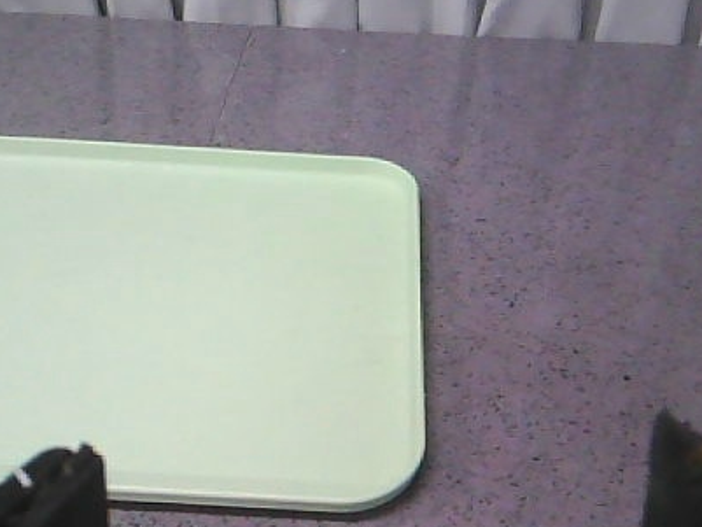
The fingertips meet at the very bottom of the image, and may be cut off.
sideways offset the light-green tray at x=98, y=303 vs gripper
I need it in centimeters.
13.3 centimeters left

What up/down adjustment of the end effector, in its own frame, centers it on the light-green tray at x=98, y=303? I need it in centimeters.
9.9 centimeters down

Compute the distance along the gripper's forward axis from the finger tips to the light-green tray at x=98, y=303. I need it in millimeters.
301 millimeters

